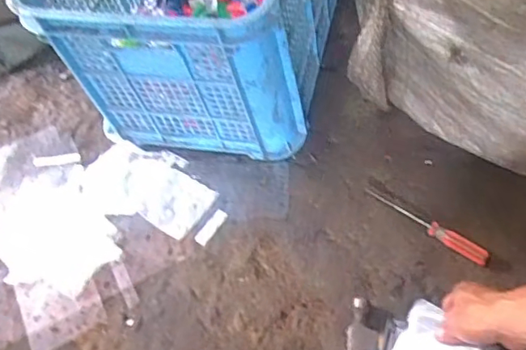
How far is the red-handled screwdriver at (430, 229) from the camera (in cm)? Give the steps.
Opposite edges: (365, 189), (489, 261)
True size across the line of sight ≈ 20.8 cm
Apparent size = √((489 - 365)² + (261 - 189)²) = 143 px
Focal length ≈ 540 px
Depth = focal length · true size / apparent size = 540 · 20.8 / 143 = 78.5 cm
